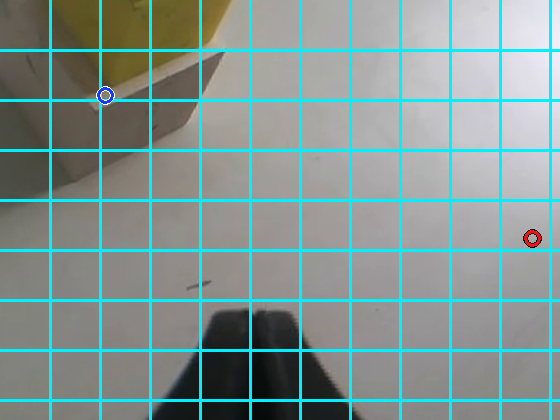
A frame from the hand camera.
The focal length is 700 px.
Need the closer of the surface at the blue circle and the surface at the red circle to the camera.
surface at the blue circle

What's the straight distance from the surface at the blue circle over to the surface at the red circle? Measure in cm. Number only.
30.3

